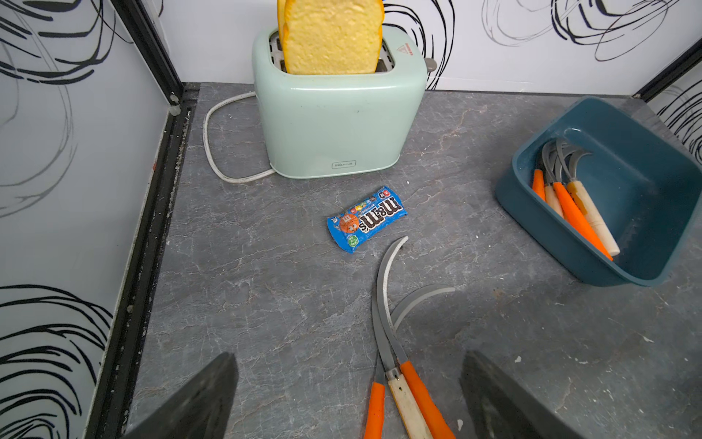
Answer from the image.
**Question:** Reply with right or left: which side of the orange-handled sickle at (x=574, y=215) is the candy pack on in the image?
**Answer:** Left

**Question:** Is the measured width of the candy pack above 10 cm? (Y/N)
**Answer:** N

